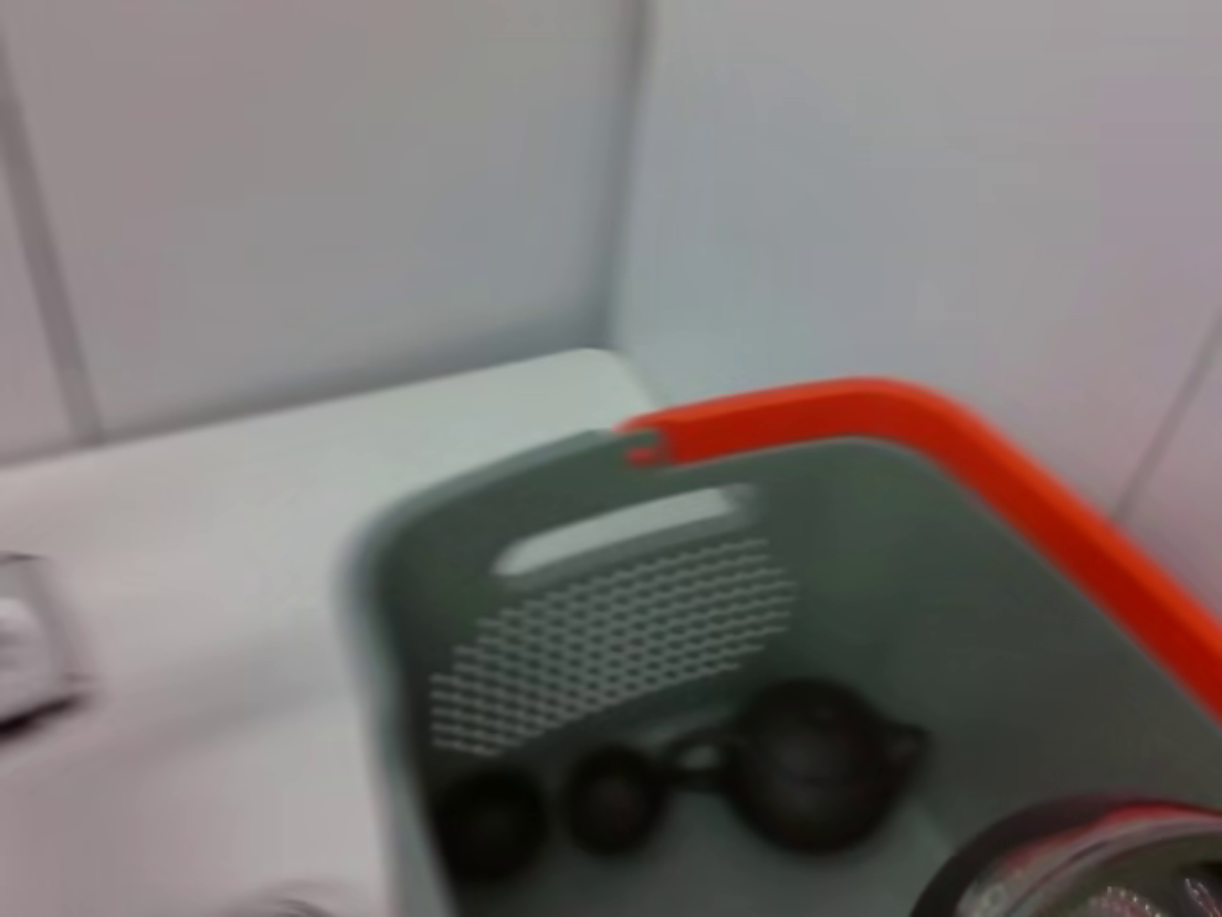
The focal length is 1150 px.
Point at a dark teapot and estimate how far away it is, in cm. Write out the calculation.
Location: (812, 768)
Edges: (731, 723), (891, 809)
Apparent span = √((891 − 731)² + (809 − 723)²) = 182 px
Physical span ≈ 7.8 cm
Distance = focal length × physical span / apparent span = 1150 × 7.8 / 182 = 49.3 cm
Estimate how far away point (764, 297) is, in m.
0.62
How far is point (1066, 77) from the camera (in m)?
0.43
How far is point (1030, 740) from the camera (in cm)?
44.5
